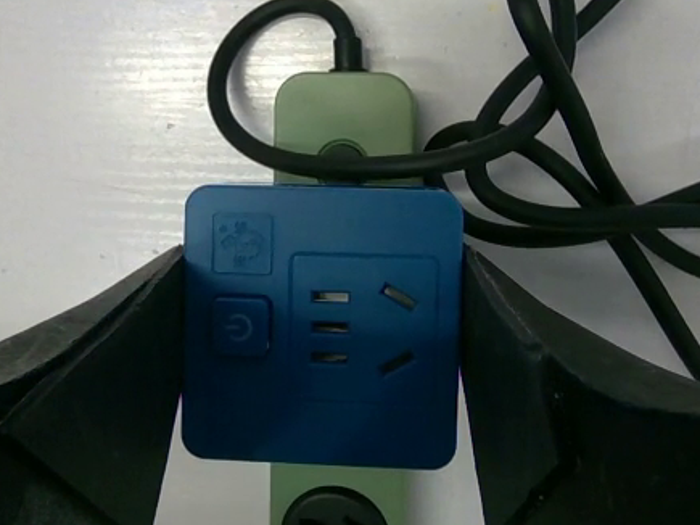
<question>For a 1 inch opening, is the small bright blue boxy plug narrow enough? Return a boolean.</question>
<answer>False</answer>
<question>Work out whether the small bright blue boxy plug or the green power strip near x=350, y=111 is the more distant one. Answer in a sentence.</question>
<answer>The green power strip lies farther out.</answer>
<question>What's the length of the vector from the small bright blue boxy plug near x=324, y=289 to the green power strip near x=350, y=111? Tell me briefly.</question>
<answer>Around 3.1 inches.</answer>
